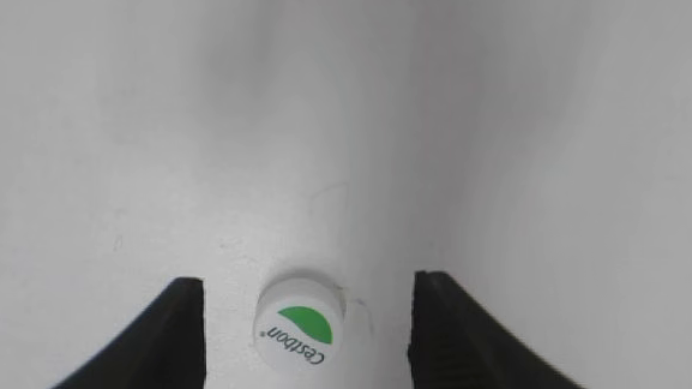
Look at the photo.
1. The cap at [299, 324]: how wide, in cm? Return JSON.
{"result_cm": 3.0}
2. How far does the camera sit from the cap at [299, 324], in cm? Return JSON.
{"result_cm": 20.0}
